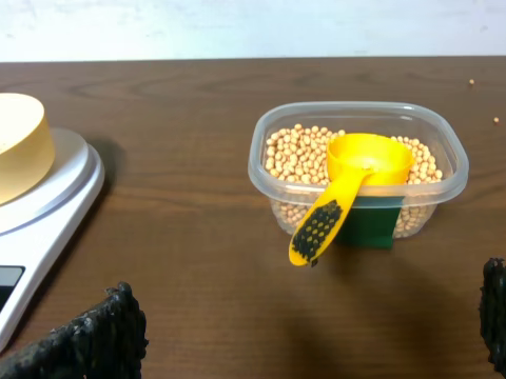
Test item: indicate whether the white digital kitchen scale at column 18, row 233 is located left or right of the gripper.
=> left
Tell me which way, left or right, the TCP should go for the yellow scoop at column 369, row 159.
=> right
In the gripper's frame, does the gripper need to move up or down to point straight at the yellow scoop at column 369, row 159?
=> down
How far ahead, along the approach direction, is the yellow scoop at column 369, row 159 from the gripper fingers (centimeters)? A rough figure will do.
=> approximately 19 cm
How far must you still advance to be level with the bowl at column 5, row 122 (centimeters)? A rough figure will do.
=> approximately 23 cm
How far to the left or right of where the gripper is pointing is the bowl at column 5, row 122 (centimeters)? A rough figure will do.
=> 27 cm left
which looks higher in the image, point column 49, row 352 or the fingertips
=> the fingertips
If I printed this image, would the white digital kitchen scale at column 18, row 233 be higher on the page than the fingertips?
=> yes
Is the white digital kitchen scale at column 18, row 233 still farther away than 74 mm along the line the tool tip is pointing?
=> yes
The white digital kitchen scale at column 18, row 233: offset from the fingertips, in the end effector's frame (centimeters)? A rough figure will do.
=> 22 cm left / 7 cm down / 15 cm forward
